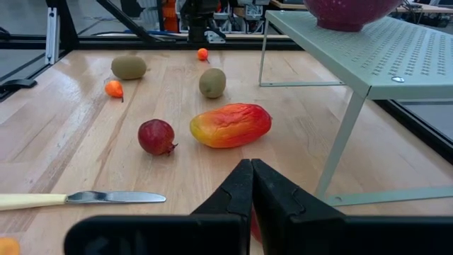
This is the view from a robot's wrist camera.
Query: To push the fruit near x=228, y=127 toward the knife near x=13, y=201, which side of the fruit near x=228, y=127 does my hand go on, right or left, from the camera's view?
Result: right
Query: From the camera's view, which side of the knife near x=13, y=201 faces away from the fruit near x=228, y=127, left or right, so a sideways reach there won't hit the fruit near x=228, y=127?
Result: left
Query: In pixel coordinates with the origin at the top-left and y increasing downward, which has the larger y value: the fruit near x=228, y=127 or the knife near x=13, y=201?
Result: the knife
